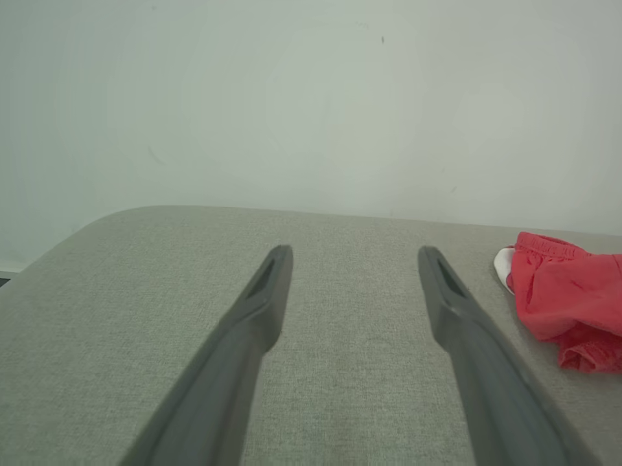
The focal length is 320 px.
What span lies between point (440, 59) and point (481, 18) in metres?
0.086

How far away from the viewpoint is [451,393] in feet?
0.663

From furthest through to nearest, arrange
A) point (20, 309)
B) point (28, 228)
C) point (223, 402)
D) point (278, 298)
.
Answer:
point (28, 228), point (20, 309), point (278, 298), point (223, 402)

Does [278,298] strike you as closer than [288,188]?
Yes

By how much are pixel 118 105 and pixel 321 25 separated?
37.9 centimetres

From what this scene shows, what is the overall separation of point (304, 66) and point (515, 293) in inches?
18.70

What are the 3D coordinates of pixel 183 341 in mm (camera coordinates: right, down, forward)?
(-98, 84, 247)

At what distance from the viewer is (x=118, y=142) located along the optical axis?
0.613 metres

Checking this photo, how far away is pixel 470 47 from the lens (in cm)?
50.5

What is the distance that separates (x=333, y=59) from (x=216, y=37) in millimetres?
192

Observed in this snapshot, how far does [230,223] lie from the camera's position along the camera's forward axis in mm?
427

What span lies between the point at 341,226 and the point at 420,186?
0.275 metres

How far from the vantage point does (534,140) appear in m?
0.559

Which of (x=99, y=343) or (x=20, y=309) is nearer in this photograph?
(x=99, y=343)

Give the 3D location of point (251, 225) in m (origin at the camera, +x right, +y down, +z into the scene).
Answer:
(-0.077, -0.009, 0.422)

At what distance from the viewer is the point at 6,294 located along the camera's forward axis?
30.1 centimetres

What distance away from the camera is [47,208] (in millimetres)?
680

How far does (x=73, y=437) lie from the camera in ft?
0.617

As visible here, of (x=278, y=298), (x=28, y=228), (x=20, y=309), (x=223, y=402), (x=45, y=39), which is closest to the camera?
(x=223, y=402)

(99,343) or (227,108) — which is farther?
(227,108)

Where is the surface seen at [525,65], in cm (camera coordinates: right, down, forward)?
(37.0, -29.3, 50.8)

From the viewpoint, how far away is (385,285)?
0.301 m

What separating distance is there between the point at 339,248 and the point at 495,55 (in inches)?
17.64
